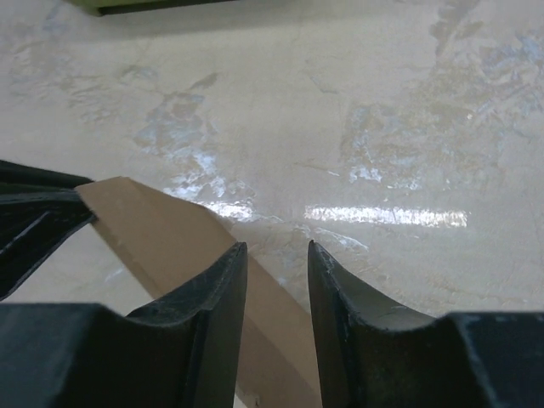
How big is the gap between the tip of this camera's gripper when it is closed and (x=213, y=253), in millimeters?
99

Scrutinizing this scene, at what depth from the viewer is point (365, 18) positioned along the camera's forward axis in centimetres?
33.9

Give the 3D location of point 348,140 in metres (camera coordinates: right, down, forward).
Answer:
(0.067, -0.066, 0.322)

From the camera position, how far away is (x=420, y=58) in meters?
0.322

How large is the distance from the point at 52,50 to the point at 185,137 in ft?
0.733

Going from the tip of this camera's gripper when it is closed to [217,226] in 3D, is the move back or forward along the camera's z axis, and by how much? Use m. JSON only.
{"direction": "forward", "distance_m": 0.161}

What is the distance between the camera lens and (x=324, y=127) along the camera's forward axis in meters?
0.328

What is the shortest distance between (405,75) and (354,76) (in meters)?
0.048

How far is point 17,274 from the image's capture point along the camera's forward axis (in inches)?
6.69

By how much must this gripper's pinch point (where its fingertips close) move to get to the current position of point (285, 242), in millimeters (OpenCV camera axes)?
(7, 14, 167)

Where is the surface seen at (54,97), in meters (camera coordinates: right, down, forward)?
(-0.268, -0.134, 0.396)

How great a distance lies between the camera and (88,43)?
39.9 cm

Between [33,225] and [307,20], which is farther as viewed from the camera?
[307,20]

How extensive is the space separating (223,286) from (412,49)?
32.7 cm

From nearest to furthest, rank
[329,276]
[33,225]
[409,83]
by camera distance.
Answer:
[329,276] < [33,225] < [409,83]

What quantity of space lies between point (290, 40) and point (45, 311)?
37.0 centimetres

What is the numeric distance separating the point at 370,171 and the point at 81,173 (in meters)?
0.312

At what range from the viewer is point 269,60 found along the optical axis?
13.82 inches

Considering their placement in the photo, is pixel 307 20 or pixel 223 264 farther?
pixel 307 20

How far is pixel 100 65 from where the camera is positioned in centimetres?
39.0

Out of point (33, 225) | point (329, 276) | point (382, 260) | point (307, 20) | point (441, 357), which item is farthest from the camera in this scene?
point (307, 20)

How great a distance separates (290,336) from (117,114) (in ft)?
1.010

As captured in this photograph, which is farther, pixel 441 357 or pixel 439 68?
pixel 439 68

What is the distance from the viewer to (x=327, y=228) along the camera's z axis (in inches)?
12.27

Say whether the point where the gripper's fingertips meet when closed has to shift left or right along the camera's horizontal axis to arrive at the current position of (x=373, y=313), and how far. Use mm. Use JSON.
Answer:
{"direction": "right", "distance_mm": 22}

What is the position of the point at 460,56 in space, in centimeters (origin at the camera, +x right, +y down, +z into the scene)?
(17.3, -14.5, 31.5)

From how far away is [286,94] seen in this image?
34.1 centimetres
